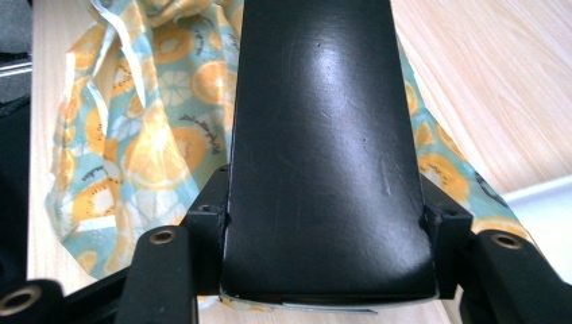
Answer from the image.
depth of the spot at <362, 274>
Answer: About 2.9 inches.
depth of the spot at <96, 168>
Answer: About 9.2 inches.
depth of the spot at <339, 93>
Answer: About 3.6 inches.
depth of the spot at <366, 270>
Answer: About 2.9 inches.
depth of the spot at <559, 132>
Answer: About 10.4 inches.
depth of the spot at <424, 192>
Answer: About 3.3 inches.
